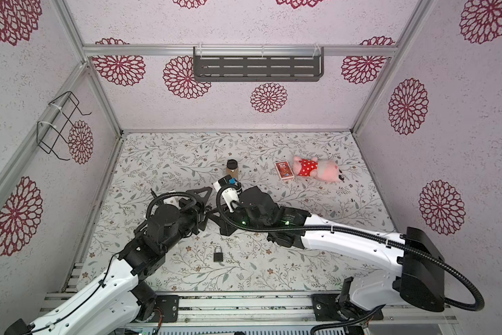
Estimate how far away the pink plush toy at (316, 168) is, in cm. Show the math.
True size ≈ 18.7 cm
Opposite edges: (293, 163), (339, 172)
Size in pixels = √((339 − 293)² + (172 − 163)²) = 47 px
Focal length ≈ 250 px
Depth = focal length × true size ÷ size in pixels = 250 × 18.7 ÷ 47 = 99.5 cm
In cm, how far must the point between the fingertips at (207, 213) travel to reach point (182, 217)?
9.8
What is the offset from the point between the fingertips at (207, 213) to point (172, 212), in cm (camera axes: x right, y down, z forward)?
-6.8, -3.9, -15.6
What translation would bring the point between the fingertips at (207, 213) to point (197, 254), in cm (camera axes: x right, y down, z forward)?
-4.4, 16.9, 13.0
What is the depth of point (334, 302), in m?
0.759
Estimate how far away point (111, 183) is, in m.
1.053
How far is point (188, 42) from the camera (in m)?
0.936
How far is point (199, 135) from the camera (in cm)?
122.2
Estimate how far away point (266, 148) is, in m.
1.170
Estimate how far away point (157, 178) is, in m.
1.063
